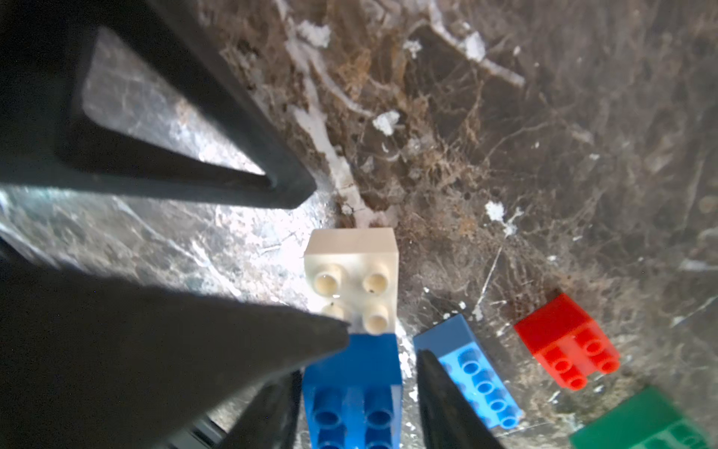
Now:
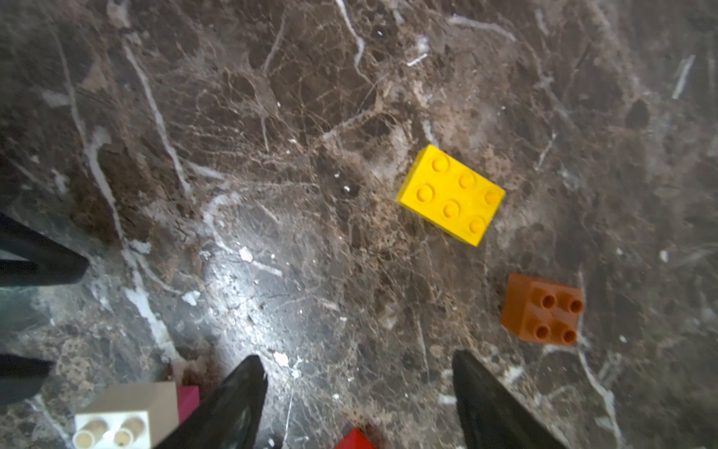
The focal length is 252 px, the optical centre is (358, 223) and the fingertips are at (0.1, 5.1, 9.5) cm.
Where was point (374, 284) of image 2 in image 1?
[661, 102]
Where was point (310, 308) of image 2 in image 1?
[550, 140]
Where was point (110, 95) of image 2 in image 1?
out of view
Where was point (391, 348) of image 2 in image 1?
[646, 199]
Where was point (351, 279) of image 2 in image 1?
[628, 93]
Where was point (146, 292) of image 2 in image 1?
[323, 114]
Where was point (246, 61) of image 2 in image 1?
out of view
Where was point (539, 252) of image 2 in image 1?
out of view
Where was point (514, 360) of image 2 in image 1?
out of view
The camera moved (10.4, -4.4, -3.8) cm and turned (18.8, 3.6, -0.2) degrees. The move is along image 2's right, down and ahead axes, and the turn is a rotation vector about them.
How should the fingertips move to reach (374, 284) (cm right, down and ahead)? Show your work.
Match in image 1: (661, 102)
Lens distortion: small
With the camera's turn undone = (661, 102) rotated by (-18.8, -3.6, 0.2) degrees = (602, 198)
Parallax in x = 602 − 374 = 228 px
Pixels from centre = 602 − 358 = 244 px
Depth = (focal length × move right − pixels from centre × move ahead) / parallax = (252 × 10.4 − 244 × (-3.8)) / 228 = (2620.8 − (-927.2)) / 228 = 3548 / 228 = 15.6 cm
Right of the camera ≈ 1.0 cm
Down from the camera ≈ 3.5 cm
Offset = (right, down, depth) − fingertips = (1.0, 3.5, 15.6) − (0.1, 5.1, 9.5) = (0.9, -1.6, 6.1) cm
Is that point where the fingertips would close? no
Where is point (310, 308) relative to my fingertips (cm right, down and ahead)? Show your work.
Match in image 1: (550, 140)
Lens distortion: small
With the camera's turn undone = (550, 140) rotated by (-18.8, -3.6, 0.2) degrees = (518, 228)
Parallax in x = 518 − 310 = 208 px
Pixels from centre = 518 − 358 = 160 px
Depth = (focal length × move right − pixels from centre × move ahead) / parallax = (252 × 10.4 − 160 × (-3.8)) / 208 = (2620.8 − (-608)) / 208 = 3228.8 / 208 = 15.5 cm
Right of the camera ≈ -2.9 cm
Down from the camera ≈ 4.9 cm
Offset = (right, down, depth) − fingertips = (-2.9, 4.9, 15.5) − (0.1, 5.1, 9.5) = (-3.0, -0.2, 6.0) cm
Is that point where the fingertips would close? no
